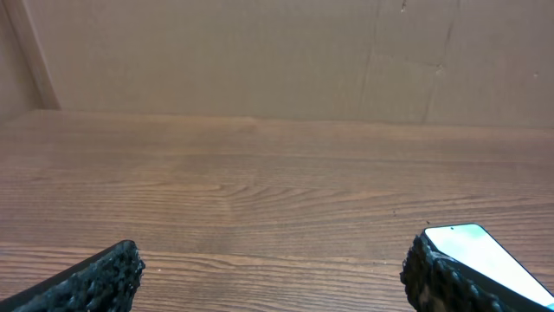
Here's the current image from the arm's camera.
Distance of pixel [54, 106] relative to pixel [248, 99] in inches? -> 17.0 inches
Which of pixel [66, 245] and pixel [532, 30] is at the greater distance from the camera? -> pixel [532, 30]
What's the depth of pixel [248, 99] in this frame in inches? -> 23.6 inches
